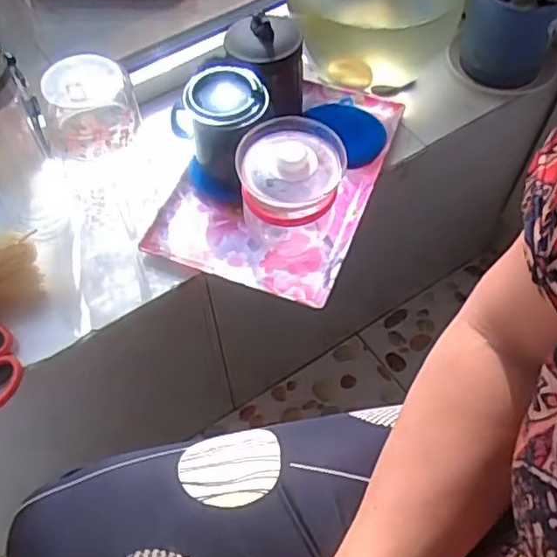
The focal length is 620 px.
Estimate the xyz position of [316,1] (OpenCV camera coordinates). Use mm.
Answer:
(43, -325, 743)

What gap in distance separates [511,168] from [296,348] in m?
0.422

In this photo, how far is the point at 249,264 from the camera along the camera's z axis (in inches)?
25.19

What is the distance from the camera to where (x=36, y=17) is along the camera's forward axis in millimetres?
771

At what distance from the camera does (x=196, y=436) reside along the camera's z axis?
0.933 m

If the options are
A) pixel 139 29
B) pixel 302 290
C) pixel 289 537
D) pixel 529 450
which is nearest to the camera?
pixel 529 450

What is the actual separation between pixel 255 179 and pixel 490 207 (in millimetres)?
565

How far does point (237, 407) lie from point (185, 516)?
569 millimetres

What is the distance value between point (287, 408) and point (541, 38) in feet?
1.973

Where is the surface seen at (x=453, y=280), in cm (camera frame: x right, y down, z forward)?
(30.1, 0.4, 107.9)

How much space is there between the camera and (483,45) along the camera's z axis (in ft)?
2.361

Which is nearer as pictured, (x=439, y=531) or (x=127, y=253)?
(x=439, y=531)

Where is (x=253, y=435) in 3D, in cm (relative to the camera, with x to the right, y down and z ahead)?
(-1.9, 11.4, 44.2)

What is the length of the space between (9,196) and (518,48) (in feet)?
1.932

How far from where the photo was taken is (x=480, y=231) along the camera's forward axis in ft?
3.405

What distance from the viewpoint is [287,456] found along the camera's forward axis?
0.419 meters

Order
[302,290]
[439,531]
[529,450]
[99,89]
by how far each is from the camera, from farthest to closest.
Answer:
[302,290] → [99,89] → [439,531] → [529,450]

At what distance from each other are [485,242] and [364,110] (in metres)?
0.436

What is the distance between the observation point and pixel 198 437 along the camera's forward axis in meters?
0.934

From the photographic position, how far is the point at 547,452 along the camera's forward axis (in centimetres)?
24.7

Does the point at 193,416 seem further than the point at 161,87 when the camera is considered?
Yes

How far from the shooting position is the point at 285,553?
15.07 inches

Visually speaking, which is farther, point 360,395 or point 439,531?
point 360,395
